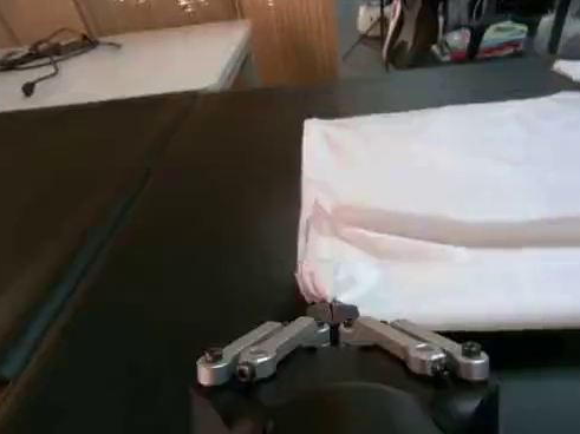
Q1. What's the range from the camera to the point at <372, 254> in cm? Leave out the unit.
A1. 25.3

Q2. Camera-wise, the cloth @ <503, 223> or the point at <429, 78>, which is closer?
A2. cloth @ <503, 223>

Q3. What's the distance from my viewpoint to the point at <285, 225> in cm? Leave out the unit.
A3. 34.2

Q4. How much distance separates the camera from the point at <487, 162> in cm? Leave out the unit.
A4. 34.8

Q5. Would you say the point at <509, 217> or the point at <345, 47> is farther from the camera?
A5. point at <345, 47>

